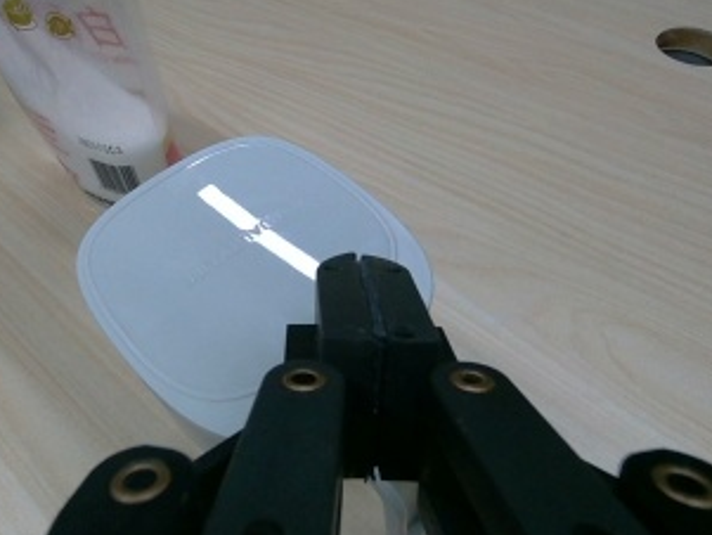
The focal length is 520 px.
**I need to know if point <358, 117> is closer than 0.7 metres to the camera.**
yes

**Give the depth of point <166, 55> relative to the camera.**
0.387 metres

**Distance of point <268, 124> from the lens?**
0.336 metres

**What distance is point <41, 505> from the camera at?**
0.198 metres

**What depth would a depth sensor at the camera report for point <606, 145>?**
0.321 metres

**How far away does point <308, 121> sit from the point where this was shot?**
0.337 metres

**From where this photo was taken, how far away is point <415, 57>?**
0.379 metres

